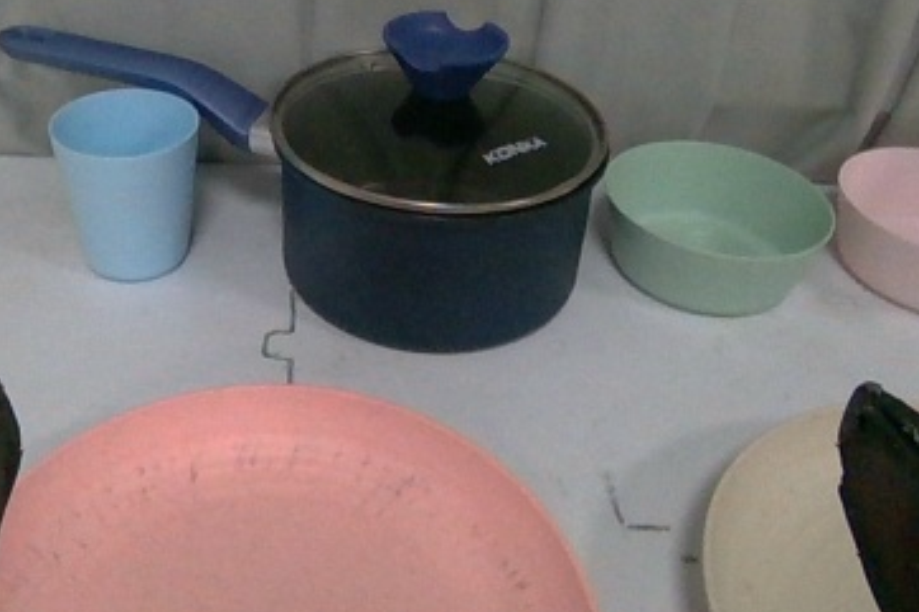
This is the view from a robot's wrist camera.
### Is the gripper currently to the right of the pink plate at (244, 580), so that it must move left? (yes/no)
Yes

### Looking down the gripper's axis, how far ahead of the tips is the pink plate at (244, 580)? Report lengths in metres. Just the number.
0.180

